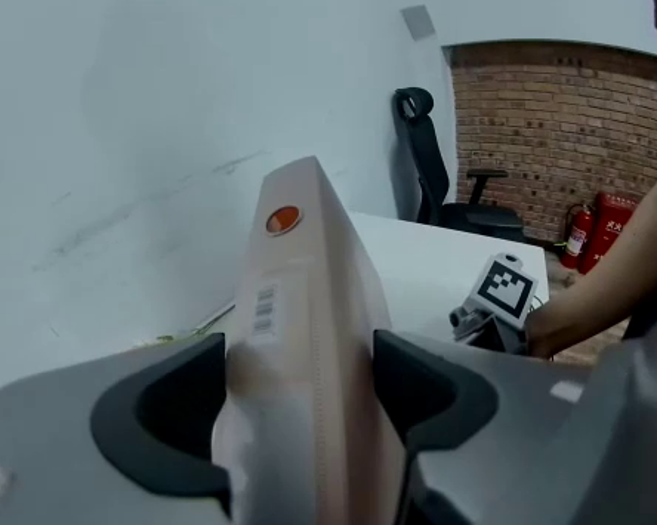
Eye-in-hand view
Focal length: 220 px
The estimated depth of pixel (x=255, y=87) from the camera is 38.5 cm.
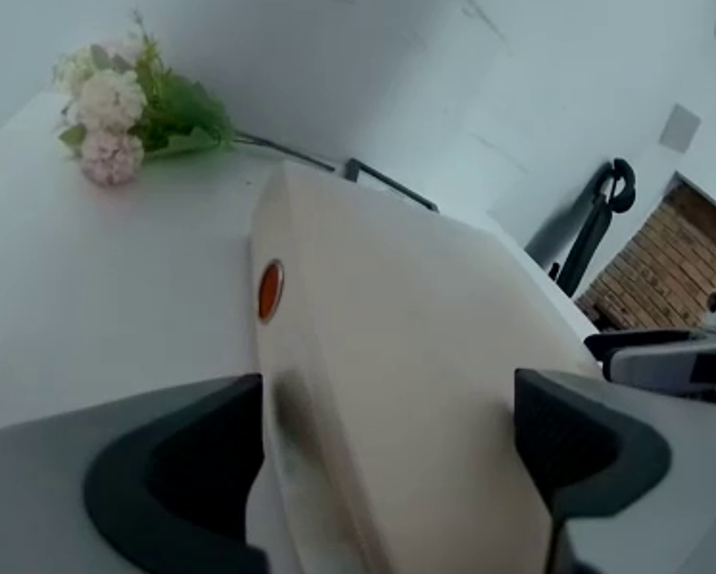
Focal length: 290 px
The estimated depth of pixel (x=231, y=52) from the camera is 23.2 cm.
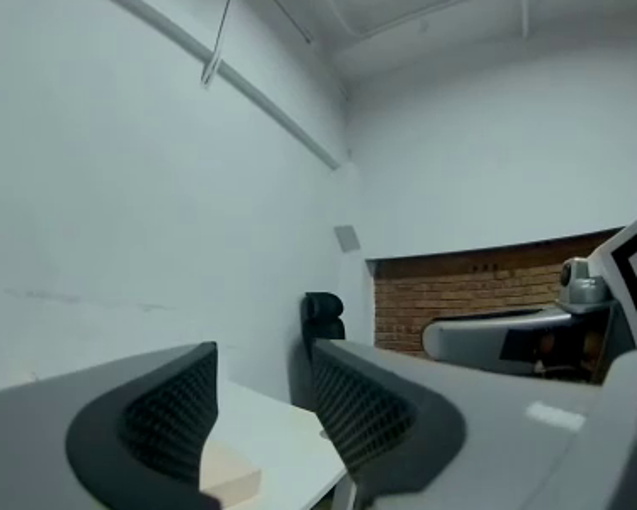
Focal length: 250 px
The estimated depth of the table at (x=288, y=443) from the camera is 57.6 cm.
